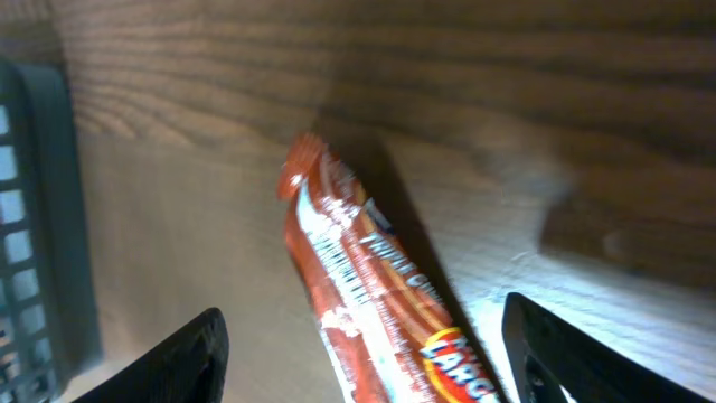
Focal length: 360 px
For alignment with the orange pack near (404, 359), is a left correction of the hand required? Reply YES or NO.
NO
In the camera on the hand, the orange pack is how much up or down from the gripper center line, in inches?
down: 1 inch
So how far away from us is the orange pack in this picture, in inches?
roughly 5 inches
